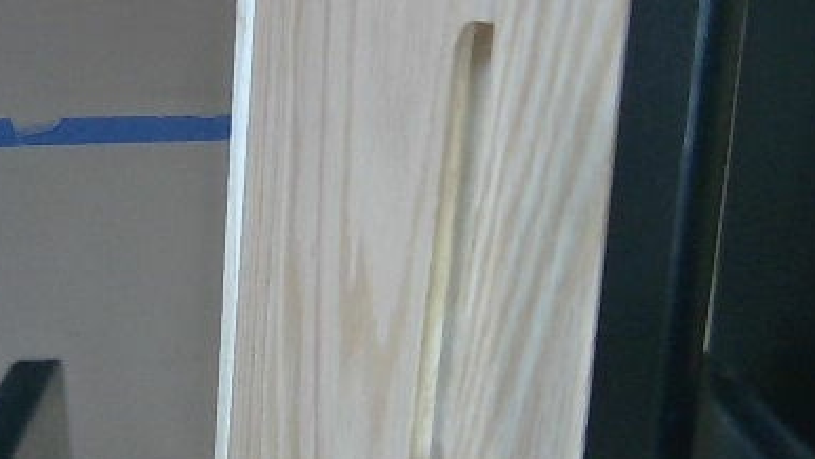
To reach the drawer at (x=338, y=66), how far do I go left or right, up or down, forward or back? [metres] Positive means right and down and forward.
[0.000, -0.036, 0.133]
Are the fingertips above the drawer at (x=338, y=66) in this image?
no
